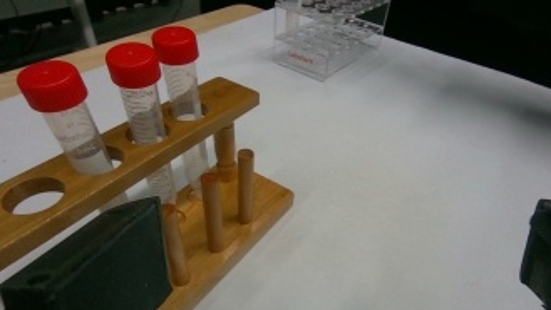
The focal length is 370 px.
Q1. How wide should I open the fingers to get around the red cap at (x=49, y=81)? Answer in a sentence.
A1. The red cap at (x=49, y=81) has a width of 2.0 cm.

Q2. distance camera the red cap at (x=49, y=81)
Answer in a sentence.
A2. In camera coordinates, the red cap at (x=49, y=81) has a depth of 13.4 cm.

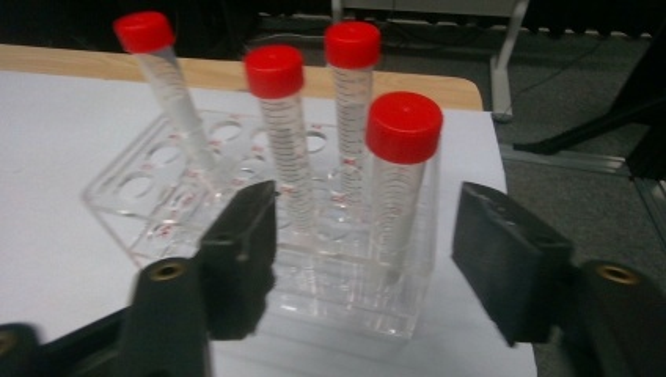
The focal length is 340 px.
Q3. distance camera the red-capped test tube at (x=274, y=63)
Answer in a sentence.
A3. In camera coordinates, the red-capped test tube at (x=274, y=63) has a depth of 11.5 cm.

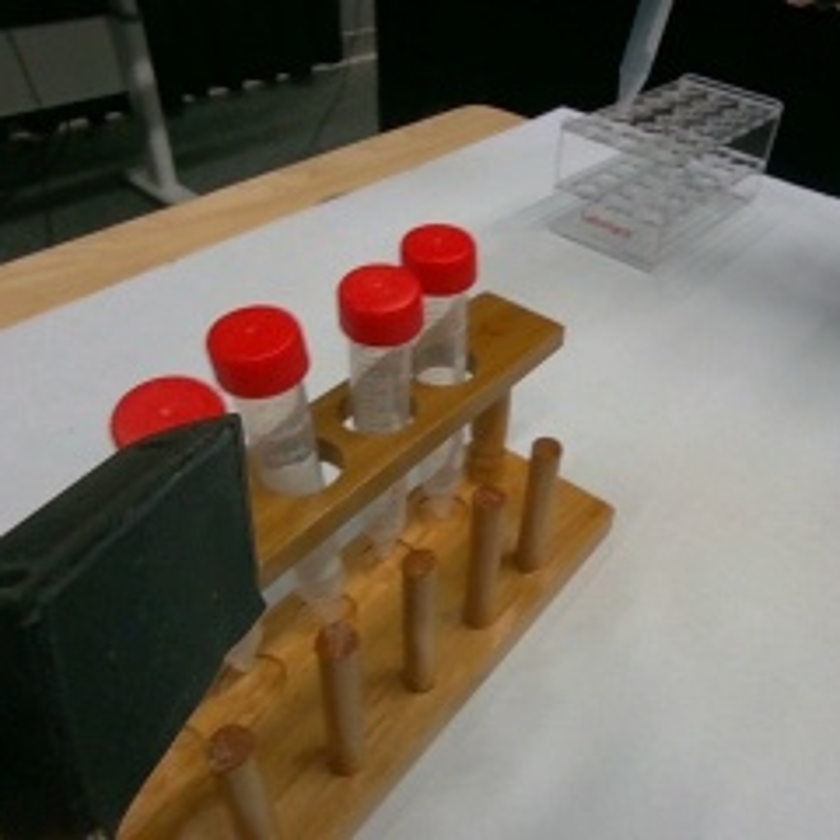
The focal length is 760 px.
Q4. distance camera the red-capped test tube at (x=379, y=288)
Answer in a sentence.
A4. In camera coordinates, the red-capped test tube at (x=379, y=288) has a depth of 18.4 cm.

